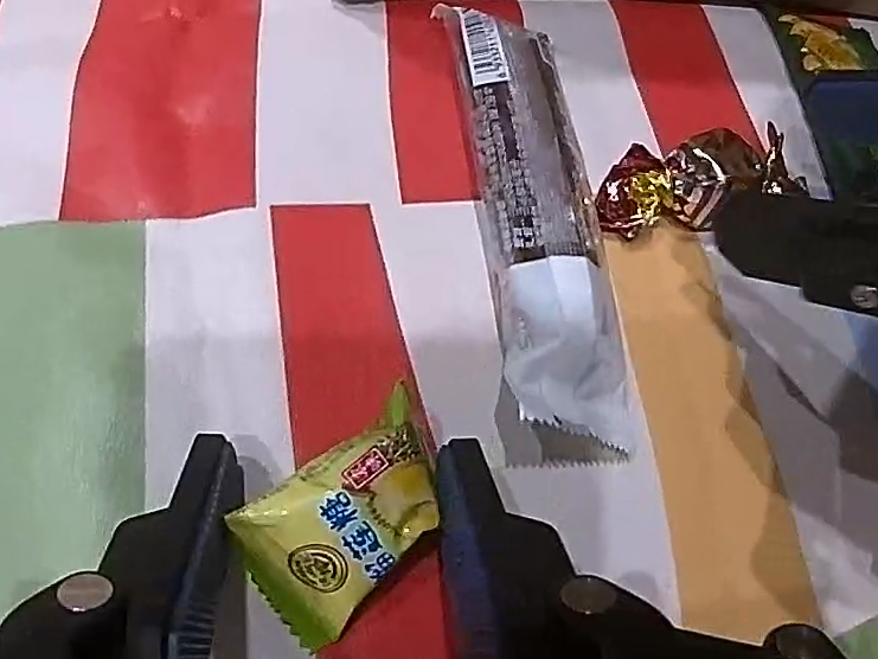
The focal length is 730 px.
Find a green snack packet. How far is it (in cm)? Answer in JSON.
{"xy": [320, 536], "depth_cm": 10.6}
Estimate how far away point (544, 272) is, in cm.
13.1
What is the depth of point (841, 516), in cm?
12.7
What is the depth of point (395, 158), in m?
0.16
